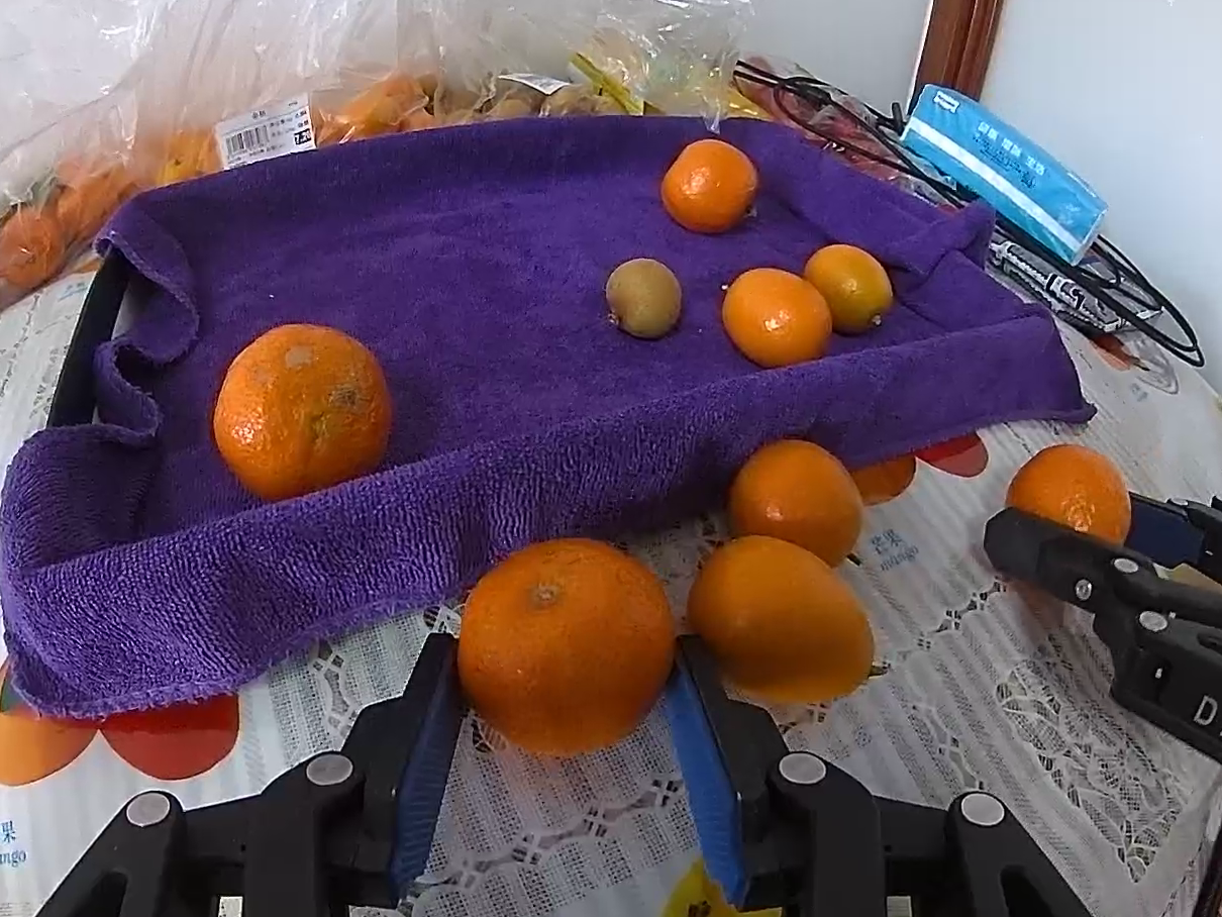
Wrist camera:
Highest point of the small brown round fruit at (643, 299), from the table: 25mm
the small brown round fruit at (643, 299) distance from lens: 185mm
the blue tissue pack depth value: 308mm
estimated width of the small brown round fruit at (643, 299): 24mm
